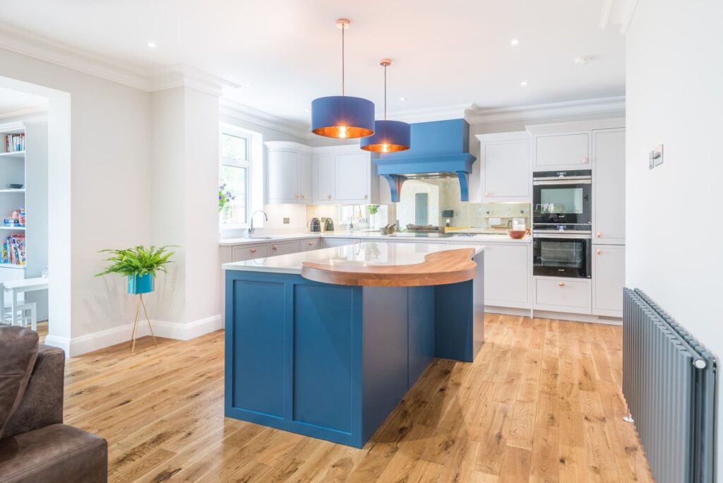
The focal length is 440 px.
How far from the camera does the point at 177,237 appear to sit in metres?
4.17

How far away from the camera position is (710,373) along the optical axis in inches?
49.6

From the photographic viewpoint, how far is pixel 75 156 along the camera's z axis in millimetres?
3664

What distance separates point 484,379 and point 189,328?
2734 mm

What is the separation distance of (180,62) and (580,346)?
14.6ft

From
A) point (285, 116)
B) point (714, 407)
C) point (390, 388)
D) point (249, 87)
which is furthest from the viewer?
point (285, 116)

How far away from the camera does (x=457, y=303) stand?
3.55m

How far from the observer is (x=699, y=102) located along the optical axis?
54.5 inches

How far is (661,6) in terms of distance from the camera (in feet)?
6.21

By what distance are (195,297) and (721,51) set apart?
4.17 metres

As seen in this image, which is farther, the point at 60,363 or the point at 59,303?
the point at 59,303

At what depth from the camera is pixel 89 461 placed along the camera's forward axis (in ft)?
4.28

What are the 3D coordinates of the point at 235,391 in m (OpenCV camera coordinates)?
(-0.73, 0.87, 2.54)

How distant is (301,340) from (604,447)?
5.36 feet

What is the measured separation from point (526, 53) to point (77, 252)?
13.8 ft

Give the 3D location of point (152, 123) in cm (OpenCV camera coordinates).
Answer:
(-207, -116, 430)

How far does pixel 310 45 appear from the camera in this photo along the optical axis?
3.58 metres

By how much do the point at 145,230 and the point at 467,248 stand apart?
10.2ft

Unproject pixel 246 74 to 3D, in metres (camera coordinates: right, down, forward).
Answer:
(-1.13, -1.64, 4.29)

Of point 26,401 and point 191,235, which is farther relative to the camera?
point 191,235

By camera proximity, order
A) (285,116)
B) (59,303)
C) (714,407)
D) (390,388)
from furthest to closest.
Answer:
(285,116) > (59,303) > (390,388) > (714,407)

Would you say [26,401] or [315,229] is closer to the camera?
[26,401]

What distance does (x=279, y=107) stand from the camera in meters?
5.50
